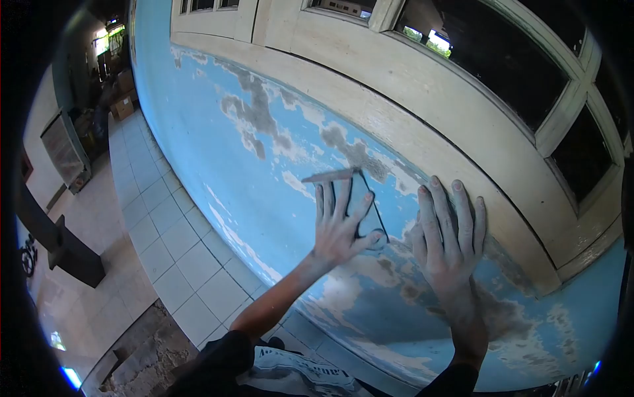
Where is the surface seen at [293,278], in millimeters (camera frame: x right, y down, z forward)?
(-61, 133, 339)

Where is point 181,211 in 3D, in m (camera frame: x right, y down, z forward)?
(-1.316, 0.077, 1.480)

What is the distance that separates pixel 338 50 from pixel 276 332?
1.49m

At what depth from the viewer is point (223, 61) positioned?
0.28 meters

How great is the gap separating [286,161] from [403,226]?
221mm

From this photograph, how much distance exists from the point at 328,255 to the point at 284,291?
0.10 metres

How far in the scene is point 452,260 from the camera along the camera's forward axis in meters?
0.18

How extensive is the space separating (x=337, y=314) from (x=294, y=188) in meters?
0.56

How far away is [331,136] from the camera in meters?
0.25

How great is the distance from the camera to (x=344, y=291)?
52.5cm

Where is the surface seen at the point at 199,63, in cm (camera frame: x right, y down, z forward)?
(-31.6, -34.2, 33.5)

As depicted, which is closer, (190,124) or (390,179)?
(390,179)

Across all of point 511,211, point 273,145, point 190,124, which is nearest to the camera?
point 511,211

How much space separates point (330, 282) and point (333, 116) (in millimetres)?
458

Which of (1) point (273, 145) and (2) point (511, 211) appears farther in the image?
(1) point (273, 145)

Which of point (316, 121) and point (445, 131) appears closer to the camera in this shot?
point (445, 131)

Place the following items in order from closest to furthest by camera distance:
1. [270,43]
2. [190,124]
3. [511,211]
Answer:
1. [511,211]
2. [270,43]
3. [190,124]

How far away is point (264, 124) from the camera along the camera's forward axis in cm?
32.3

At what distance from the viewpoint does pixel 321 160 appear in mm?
292

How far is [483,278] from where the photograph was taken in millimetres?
213

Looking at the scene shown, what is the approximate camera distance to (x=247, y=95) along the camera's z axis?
0.31 metres

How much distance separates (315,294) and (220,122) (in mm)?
650

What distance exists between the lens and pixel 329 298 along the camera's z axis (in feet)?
2.10
